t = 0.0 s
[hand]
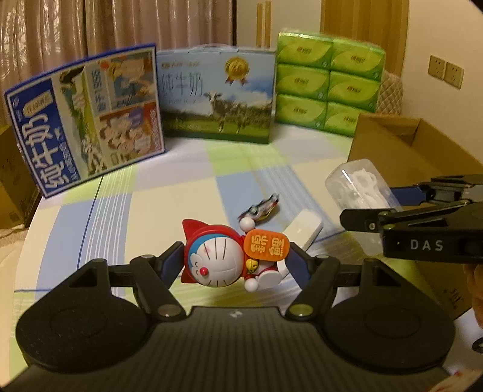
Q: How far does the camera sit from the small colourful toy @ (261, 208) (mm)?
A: 294
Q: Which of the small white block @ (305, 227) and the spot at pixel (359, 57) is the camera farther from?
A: spot at pixel (359, 57)
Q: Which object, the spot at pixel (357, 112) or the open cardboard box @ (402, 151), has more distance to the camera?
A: spot at pixel (357, 112)
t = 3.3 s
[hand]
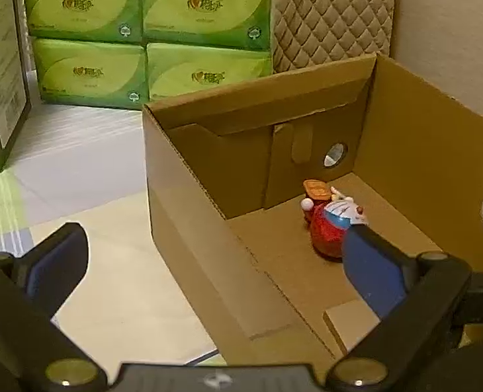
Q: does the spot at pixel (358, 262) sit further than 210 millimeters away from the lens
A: no
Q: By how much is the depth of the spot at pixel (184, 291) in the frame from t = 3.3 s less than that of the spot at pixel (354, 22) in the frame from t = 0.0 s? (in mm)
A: 154
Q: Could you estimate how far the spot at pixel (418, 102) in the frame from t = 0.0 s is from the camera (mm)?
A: 668
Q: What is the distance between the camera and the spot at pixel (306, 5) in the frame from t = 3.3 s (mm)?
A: 711
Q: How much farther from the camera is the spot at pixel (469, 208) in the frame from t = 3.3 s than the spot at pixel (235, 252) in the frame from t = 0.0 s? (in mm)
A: 228
